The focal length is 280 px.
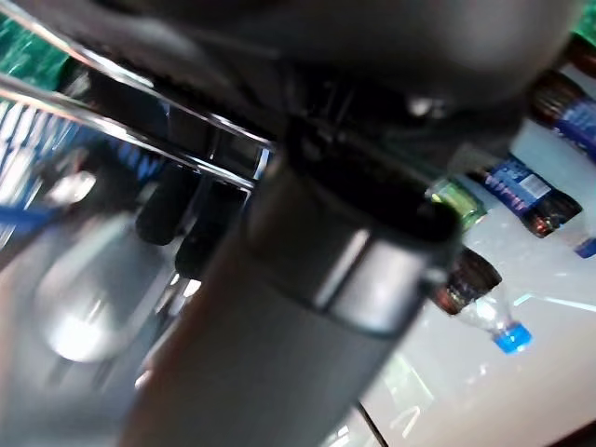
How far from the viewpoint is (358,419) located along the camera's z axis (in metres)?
0.483

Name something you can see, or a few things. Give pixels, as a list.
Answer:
- handles (122, 120)
